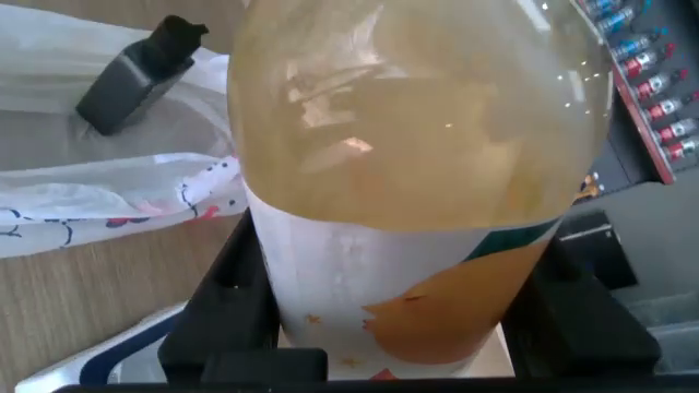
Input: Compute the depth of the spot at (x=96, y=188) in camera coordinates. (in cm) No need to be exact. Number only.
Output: 26
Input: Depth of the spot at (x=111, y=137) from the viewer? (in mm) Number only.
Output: 334
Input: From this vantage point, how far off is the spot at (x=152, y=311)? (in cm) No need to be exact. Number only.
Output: 29
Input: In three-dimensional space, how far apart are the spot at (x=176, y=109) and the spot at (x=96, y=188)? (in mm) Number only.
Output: 153
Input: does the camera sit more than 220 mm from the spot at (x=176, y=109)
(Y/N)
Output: Y
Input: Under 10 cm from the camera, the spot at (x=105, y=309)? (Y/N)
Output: N
